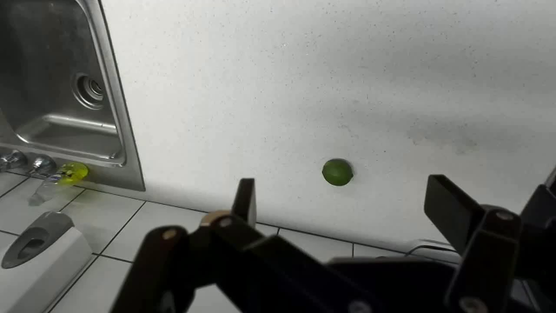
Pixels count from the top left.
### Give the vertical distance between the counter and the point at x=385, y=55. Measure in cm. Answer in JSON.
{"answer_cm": 0.0}

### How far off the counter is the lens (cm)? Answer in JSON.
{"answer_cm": 61.1}

